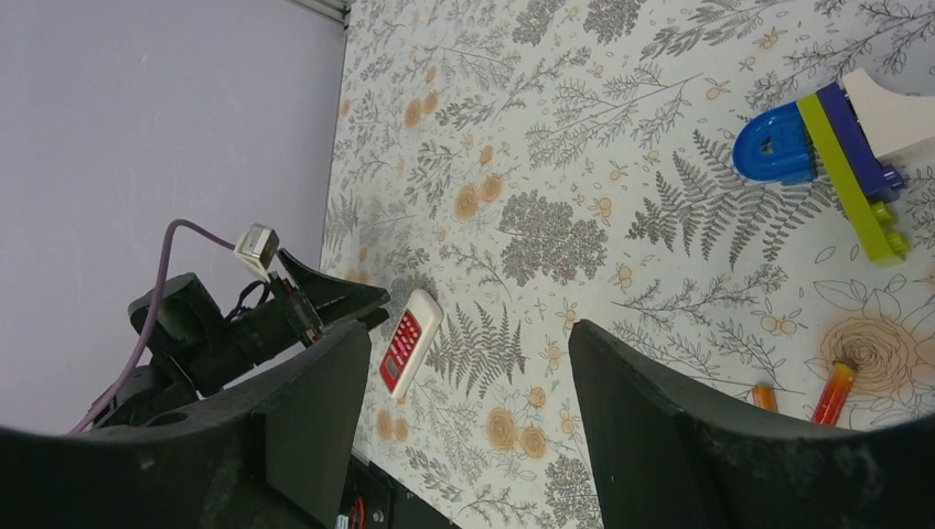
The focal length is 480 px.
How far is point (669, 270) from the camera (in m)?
0.339
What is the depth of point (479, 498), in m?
0.463
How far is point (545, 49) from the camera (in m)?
0.453
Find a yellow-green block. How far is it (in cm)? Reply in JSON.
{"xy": [884, 245], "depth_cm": 22.7}
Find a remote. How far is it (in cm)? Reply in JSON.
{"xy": [420, 320], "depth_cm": 54.4}
